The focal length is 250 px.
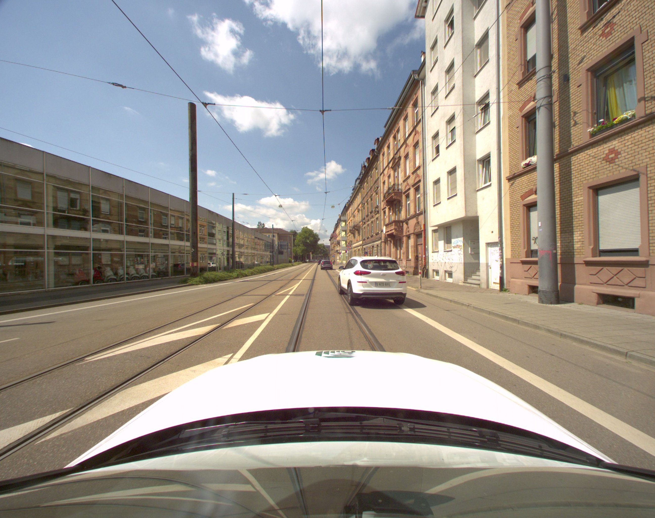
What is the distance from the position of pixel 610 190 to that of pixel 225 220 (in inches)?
1312

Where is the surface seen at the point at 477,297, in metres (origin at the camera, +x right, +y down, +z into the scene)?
(5.35, 1.44, 9.01)

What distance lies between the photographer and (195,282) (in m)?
16.5

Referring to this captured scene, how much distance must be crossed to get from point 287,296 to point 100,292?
965cm

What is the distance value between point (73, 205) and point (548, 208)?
3024 centimetres

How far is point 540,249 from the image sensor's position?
24.4 ft

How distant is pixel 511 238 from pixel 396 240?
49.8 ft

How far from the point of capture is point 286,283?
51.6 ft

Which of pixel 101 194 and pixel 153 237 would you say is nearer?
pixel 101 194

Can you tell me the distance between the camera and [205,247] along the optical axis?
2797 centimetres

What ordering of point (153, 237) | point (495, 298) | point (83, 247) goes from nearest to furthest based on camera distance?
point (495, 298), point (83, 247), point (153, 237)

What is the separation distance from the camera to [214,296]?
34.1 feet

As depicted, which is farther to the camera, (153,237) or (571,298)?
(153,237)

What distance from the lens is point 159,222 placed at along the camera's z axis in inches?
1041

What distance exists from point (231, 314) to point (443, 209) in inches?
484

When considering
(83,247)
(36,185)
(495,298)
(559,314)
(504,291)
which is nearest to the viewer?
(559,314)

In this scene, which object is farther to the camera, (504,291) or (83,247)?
(83,247)

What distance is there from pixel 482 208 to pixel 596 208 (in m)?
4.72

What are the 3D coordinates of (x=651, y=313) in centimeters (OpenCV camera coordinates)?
(733, 126, 563)

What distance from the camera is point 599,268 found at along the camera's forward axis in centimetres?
674

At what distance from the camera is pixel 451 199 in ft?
42.8

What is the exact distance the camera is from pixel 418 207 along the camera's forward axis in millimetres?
19624

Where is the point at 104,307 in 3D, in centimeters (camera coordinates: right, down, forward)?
(-776, 170, 837)
